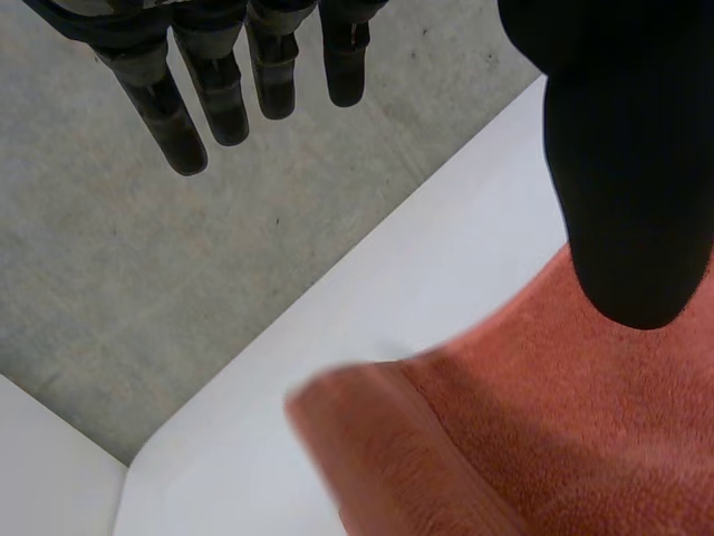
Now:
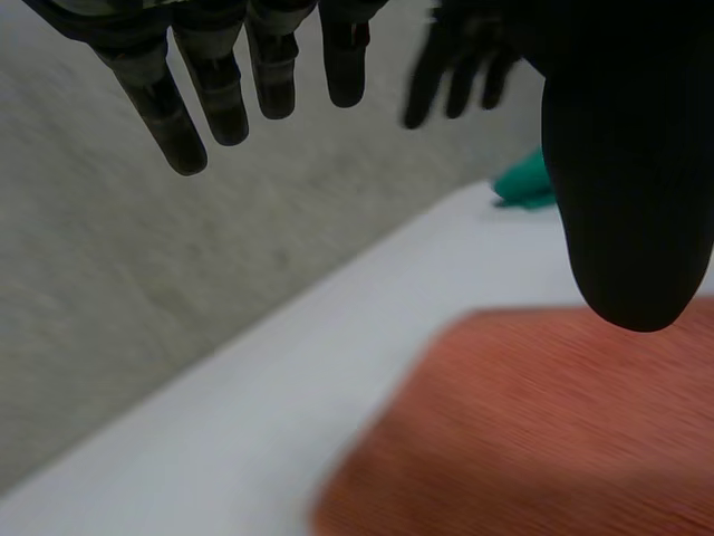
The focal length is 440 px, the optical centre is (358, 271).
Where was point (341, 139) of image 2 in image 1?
out of view
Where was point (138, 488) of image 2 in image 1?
[471, 230]
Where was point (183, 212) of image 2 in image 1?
[400, 18]
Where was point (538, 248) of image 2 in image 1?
out of view
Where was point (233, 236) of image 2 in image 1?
[447, 39]
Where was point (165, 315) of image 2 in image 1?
[399, 127]
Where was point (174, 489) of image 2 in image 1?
[522, 213]
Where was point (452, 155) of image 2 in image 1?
out of view
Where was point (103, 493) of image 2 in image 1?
[427, 247]
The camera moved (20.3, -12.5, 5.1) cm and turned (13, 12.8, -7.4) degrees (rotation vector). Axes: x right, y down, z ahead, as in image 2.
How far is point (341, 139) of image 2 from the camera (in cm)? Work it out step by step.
Same point in image 1: out of view, so can't triangulate
Depth by eye ≈ 78.0 cm
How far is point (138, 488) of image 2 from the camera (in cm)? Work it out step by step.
Same point in image 1: (471, 230)
Lens distortion: small
Corrected for the turn = (471, 230) rotated by (-13, -12.8, 7.4) degrees = (368, 338)
Disparity in x = 368 - 138 = 230 px
Pixels from centre = 368 - 358 = 10 px
Depth = (focal length × move right - pixels from centre × move ahead) / disparity = (440 × 20.3 - 10 × 5.1) / 230 = (8932 - 51) / 230 = 8881 / 230 = 38.6 cm
